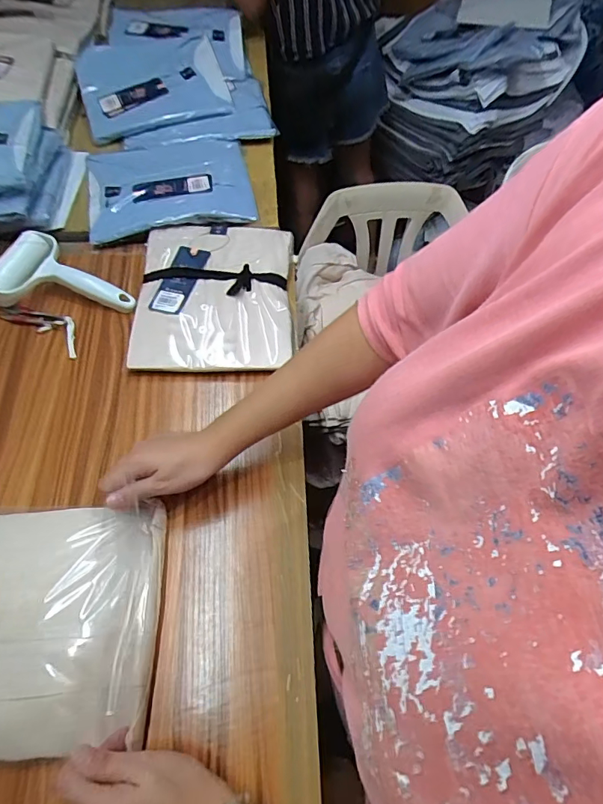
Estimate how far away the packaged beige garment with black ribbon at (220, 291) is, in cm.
62.8
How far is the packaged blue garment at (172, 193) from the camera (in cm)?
70.4
